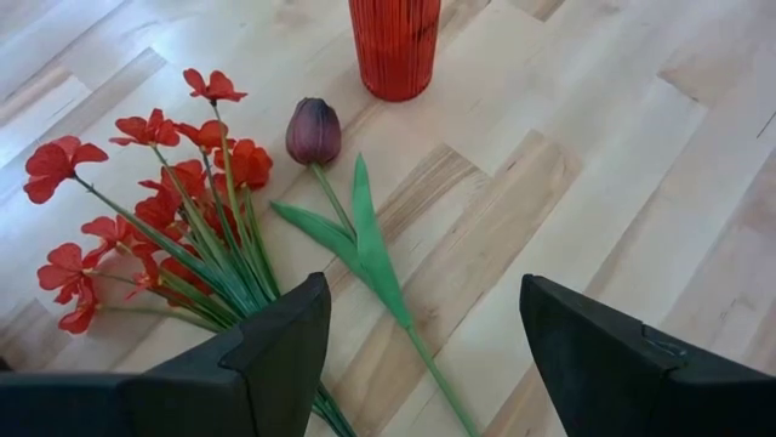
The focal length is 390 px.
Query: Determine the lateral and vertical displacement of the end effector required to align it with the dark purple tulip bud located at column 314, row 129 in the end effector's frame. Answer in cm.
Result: Left 5.8 centimetres, then up 2.7 centimetres
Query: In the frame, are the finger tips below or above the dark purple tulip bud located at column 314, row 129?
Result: Below
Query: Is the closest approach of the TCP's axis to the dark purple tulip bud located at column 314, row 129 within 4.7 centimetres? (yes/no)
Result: No
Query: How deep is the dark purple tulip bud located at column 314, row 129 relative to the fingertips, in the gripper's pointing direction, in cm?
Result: Approximately 14.9 centimetres
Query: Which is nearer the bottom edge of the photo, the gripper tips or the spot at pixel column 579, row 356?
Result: The spot at pixel column 579, row 356
